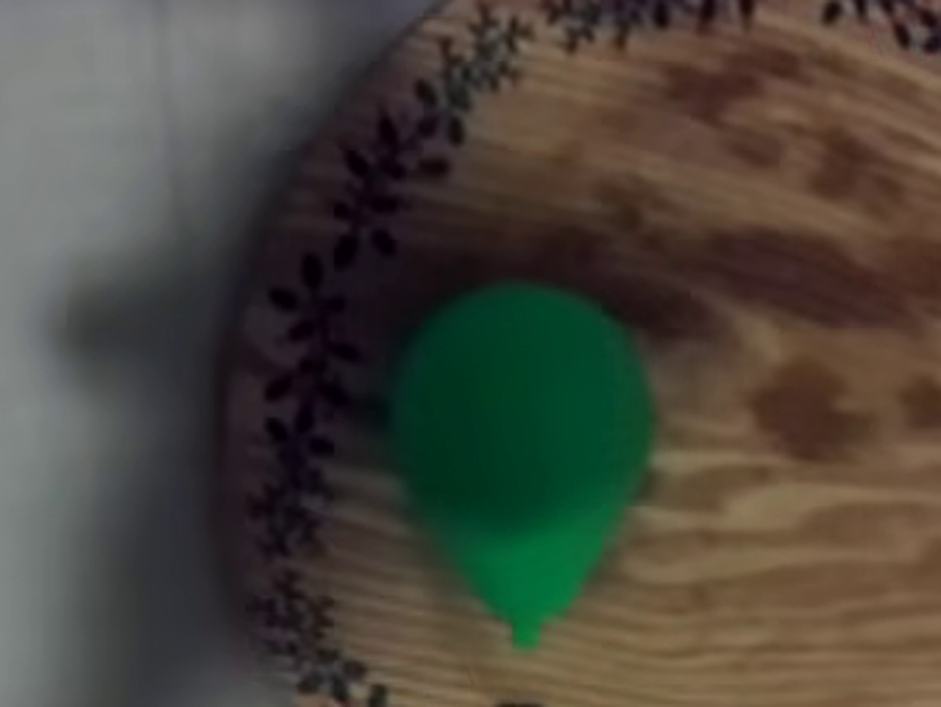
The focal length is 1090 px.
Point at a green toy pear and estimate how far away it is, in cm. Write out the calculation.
Position in the image: (522, 432)
Edges: (432, 319), (613, 537)
Span in the image = √((613 − 432)² + (537 − 319)²) = 283 px
True span ≈ 6.5 cm
Distance from the camera = focal length × true span ÷ span in the image = 1090 × 6.5 ÷ 283 = 25.0 cm
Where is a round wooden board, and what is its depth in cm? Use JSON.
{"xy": [872, 530], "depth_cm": 30.5}
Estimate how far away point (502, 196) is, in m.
0.268
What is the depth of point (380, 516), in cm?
28.0
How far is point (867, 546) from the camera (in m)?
0.306
